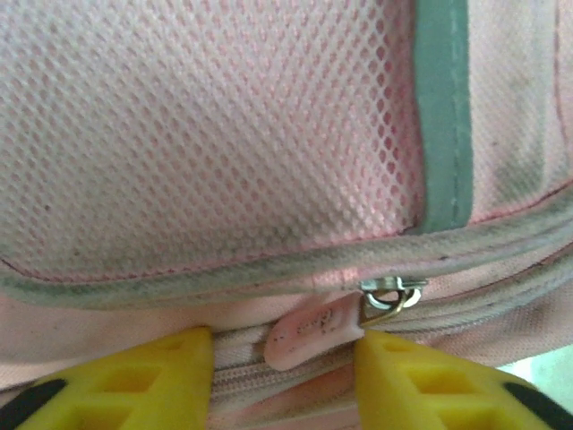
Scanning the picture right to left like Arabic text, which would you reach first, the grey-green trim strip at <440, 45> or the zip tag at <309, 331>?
the grey-green trim strip

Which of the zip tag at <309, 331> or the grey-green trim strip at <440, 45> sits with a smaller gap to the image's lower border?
the zip tag

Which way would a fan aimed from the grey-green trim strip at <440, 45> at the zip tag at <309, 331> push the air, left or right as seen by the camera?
left

